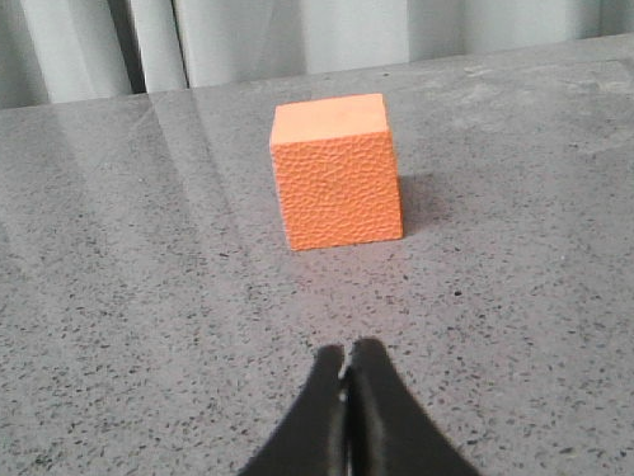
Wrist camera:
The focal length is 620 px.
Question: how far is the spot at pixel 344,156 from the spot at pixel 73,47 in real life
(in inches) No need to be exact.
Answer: approx. 18 in

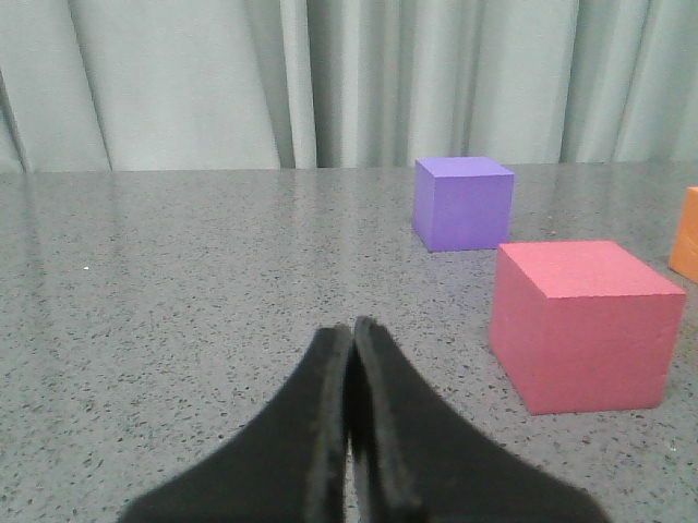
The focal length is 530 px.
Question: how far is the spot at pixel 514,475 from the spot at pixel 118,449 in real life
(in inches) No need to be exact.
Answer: approx. 8 in

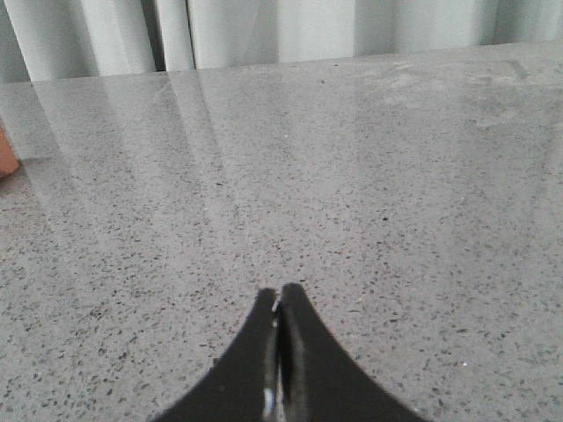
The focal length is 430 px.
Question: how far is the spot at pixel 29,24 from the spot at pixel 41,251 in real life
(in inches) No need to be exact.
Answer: approx. 20 in

